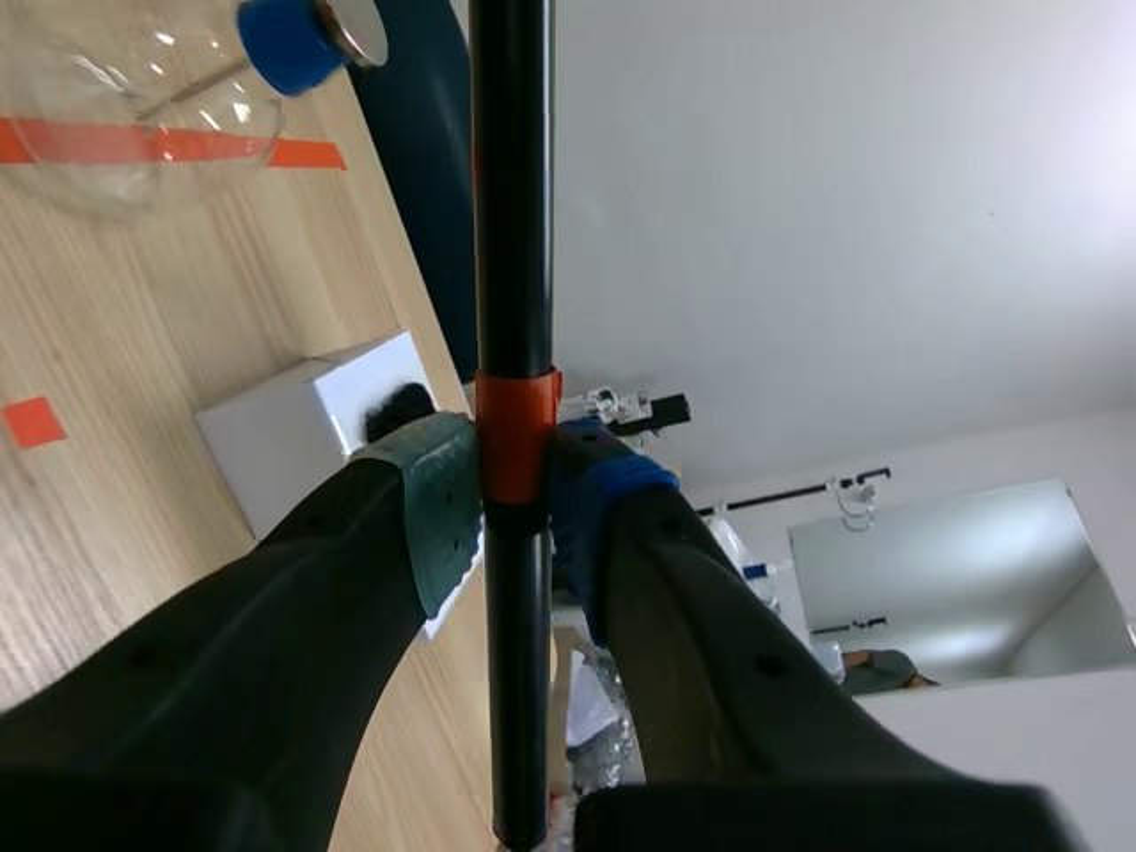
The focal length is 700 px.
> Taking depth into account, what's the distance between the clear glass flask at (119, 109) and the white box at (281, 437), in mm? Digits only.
180
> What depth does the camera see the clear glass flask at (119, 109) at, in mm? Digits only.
338
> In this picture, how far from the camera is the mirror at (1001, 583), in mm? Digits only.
2534
